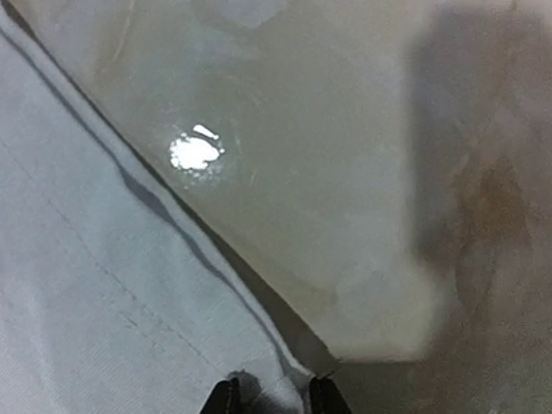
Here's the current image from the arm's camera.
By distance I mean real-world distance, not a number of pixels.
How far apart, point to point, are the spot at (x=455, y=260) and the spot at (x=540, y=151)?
30 millimetres
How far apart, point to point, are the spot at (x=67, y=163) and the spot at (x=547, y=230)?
110 millimetres
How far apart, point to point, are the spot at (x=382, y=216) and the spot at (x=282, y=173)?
22 millimetres
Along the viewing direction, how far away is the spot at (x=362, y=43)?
87 millimetres
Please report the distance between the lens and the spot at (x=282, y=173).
93 millimetres
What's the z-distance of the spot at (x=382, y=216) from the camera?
91 millimetres
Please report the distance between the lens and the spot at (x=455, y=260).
91 millimetres
